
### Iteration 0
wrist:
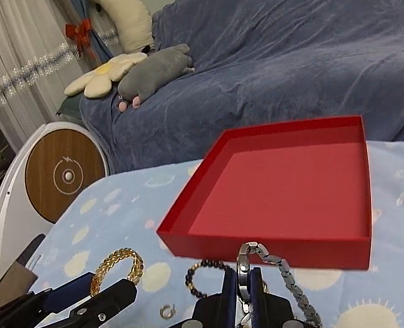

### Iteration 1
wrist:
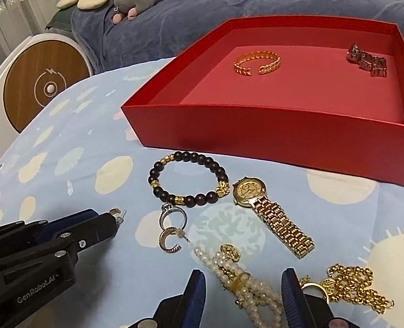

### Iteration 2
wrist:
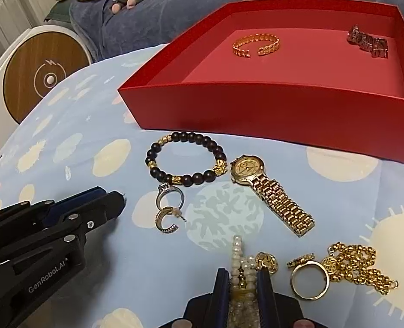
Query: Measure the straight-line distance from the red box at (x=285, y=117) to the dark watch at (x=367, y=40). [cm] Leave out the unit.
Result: 19
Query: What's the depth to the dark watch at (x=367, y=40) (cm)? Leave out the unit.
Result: 24
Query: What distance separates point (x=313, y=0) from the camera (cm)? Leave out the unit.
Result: 28
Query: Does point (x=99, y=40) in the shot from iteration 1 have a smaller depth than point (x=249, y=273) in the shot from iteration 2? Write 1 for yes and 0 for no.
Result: 0
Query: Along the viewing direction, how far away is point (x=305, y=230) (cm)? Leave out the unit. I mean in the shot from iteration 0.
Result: 28
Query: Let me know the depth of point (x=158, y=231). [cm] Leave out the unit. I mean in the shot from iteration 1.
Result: 18
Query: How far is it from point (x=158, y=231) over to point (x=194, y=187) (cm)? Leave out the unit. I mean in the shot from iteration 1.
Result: 4
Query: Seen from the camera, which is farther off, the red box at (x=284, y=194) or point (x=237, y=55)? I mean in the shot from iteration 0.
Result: point (x=237, y=55)
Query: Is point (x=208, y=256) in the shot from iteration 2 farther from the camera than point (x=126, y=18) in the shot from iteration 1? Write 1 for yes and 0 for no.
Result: 0
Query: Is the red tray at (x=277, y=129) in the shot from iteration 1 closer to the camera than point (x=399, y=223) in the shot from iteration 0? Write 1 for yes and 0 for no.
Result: 1
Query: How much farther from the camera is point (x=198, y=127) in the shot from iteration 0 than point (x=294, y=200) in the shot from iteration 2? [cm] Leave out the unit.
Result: 88
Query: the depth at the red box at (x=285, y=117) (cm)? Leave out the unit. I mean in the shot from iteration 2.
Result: 17
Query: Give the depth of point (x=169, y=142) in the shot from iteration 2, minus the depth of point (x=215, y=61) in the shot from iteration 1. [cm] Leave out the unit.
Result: -12
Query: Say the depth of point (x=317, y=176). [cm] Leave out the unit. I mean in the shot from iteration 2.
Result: 16
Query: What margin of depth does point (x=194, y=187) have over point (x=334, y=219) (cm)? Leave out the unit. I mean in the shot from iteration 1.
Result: 6
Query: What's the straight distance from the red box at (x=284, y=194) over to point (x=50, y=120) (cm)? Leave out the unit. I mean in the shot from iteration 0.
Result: 156
